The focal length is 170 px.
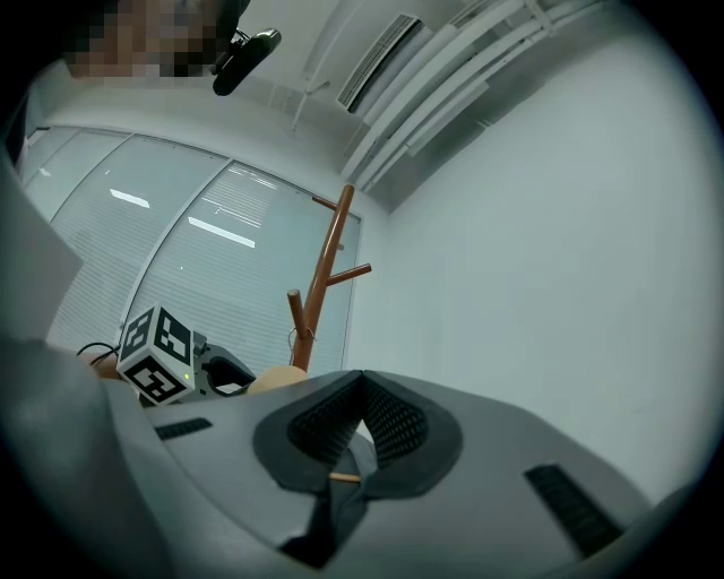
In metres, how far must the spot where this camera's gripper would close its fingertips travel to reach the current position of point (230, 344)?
0.67

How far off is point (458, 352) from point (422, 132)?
3.614ft

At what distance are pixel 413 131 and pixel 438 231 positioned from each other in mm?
609

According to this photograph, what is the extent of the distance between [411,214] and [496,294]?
2.311 ft

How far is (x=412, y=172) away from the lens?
1090mm

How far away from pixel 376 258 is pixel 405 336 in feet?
1.64

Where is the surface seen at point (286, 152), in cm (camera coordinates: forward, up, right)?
(86.4, 85.8, -48.9)

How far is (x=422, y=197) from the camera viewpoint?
3.045 ft

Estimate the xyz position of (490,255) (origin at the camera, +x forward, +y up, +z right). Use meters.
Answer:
(0.527, 0.115, 0.453)

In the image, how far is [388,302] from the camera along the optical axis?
949 millimetres

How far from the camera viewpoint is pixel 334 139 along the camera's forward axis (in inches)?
43.86

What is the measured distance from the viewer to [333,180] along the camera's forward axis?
39.78 inches

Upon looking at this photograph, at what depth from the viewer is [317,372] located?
0.70 m

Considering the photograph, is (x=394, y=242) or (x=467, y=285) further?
(x=394, y=242)

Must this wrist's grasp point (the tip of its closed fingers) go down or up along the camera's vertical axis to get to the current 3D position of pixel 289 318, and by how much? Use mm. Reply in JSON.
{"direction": "down", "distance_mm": 79}

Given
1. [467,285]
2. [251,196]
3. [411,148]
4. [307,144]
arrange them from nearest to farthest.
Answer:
[467,285], [251,196], [411,148], [307,144]

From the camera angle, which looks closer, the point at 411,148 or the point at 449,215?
the point at 449,215

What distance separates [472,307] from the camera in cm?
54.5

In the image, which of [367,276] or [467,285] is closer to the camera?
[467,285]

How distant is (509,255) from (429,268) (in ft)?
1.15

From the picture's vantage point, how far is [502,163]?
0.51 metres

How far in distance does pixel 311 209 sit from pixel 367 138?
541 mm

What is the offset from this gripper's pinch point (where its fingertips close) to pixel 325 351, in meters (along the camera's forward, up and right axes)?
(0.635, -0.239, -0.169)

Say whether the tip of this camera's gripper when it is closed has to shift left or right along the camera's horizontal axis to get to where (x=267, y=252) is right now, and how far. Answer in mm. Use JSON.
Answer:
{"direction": "left", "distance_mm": 419}

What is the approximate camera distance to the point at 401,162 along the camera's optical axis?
117.2 centimetres

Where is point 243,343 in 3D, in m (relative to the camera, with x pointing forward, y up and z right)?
(0.559, -0.215, -0.459)

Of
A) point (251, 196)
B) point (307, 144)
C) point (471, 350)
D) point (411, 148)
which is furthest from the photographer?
point (307, 144)
